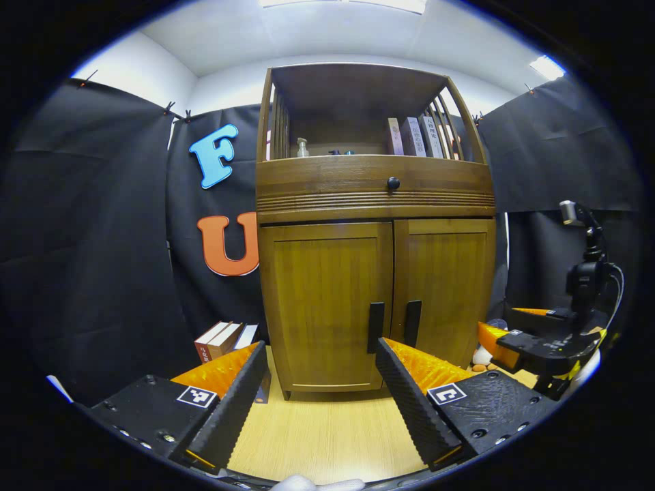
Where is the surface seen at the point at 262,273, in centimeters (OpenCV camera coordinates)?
(-13.8, 6.6, 44.3)

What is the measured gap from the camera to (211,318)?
90.2 centimetres

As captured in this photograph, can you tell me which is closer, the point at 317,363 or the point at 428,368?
the point at 428,368

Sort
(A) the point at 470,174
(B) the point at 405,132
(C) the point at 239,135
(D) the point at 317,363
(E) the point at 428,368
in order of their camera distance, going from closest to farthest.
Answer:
(E) the point at 428,368, (A) the point at 470,174, (D) the point at 317,363, (B) the point at 405,132, (C) the point at 239,135

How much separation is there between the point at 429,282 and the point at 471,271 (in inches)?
4.55

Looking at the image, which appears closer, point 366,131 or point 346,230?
point 346,230

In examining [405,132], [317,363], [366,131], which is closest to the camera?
[317,363]

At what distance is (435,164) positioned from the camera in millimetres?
424

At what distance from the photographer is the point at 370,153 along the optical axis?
79.8 centimetres

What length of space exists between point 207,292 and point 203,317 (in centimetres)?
15.7

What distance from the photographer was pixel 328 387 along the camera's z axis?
0.48m

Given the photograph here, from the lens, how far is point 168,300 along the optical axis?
0.77m

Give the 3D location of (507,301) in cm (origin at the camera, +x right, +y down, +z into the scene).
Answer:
(107.2, 36.7, 92.6)

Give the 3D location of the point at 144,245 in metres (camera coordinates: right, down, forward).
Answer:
(-0.773, -0.006, 0.687)

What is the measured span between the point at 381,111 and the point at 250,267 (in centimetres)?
92.6

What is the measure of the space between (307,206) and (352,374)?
0.49 meters

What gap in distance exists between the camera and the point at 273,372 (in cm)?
65.5

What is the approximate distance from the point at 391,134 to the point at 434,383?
76.3 centimetres

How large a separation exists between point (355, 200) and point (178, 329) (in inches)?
39.80

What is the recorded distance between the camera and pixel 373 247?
439 millimetres

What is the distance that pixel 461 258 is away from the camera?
437 mm

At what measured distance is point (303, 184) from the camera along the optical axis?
0.43 m
